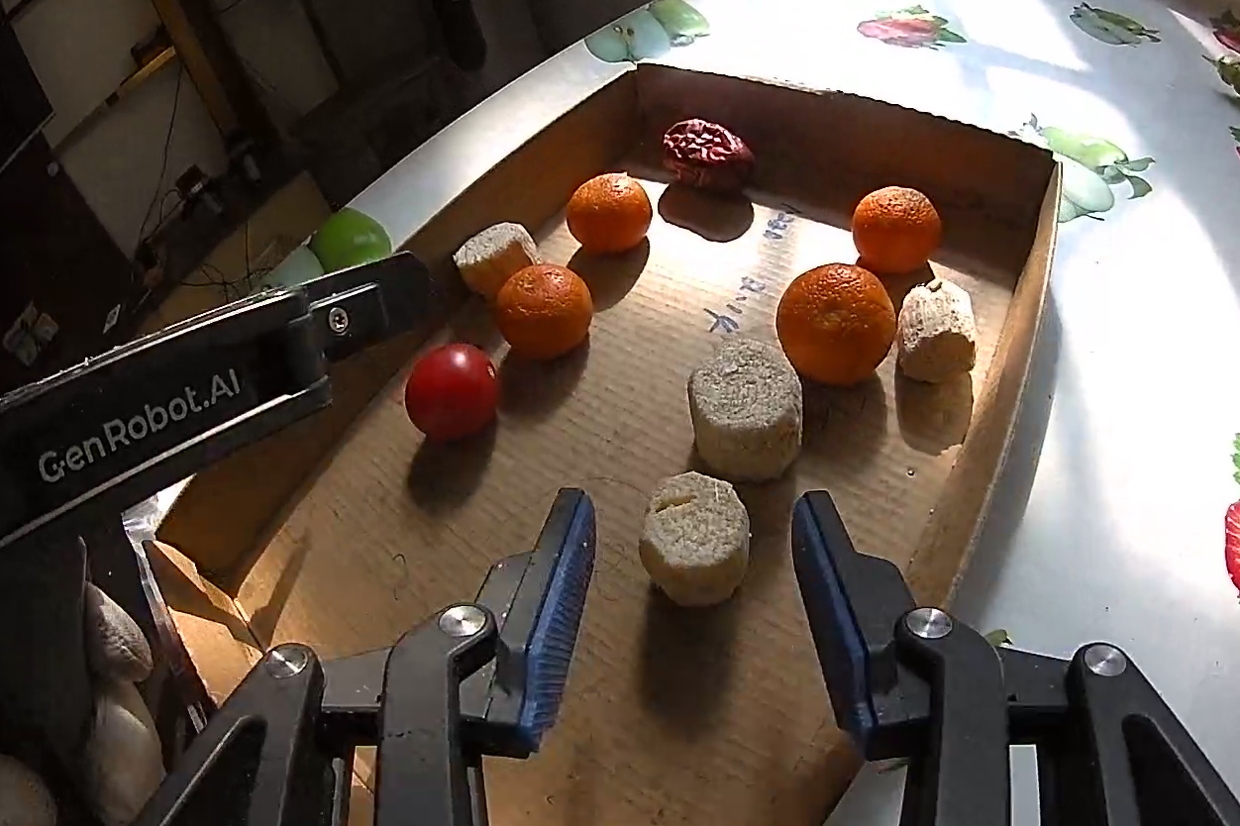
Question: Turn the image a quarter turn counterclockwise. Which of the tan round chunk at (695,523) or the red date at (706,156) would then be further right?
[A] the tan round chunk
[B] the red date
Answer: [A]

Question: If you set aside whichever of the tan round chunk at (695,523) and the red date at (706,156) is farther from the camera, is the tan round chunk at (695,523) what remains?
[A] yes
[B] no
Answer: [A]

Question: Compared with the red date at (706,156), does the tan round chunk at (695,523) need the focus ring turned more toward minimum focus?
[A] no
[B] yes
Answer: [B]

